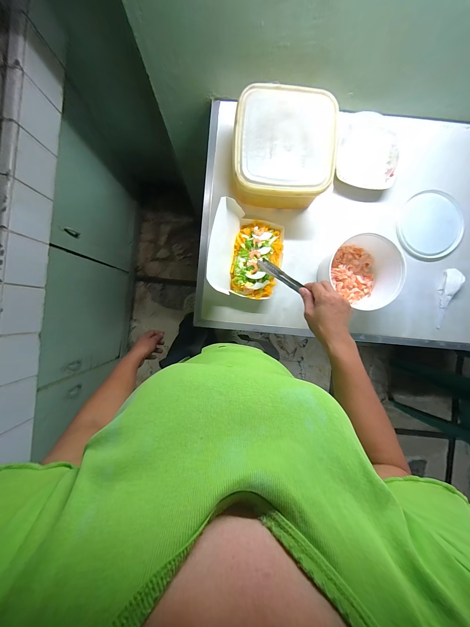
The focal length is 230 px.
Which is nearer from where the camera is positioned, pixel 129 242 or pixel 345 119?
pixel 345 119

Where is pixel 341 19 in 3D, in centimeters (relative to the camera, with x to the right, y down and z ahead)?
(19.2, -52.8, 41.4)

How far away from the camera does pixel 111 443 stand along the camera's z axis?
18.7 cm

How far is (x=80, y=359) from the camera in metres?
0.886

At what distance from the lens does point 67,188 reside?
2.449 feet

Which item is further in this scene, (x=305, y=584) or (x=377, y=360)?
(x=377, y=360)

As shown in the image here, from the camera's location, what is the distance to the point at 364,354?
1.213 metres

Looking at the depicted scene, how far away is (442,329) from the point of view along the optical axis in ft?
1.919

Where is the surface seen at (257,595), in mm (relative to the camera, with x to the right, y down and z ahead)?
(13, 158, 129)

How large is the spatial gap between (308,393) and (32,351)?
2.211 feet

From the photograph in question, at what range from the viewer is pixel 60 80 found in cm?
56.8

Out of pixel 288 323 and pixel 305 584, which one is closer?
pixel 305 584

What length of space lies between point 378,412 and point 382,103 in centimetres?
72.0

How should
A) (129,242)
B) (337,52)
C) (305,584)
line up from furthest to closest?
1. (129,242)
2. (337,52)
3. (305,584)

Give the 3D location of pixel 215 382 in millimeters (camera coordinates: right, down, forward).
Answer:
(-20, 72, 242)

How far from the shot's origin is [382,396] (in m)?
1.266

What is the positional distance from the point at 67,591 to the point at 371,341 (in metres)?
0.637

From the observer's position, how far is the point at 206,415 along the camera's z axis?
0.212 metres

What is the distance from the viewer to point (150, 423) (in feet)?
0.646

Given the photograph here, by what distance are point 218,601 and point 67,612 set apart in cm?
7.5

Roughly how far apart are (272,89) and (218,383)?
579 mm

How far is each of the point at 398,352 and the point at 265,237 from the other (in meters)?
1.263

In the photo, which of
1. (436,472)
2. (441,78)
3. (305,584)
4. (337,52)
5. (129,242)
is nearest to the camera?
(305,584)
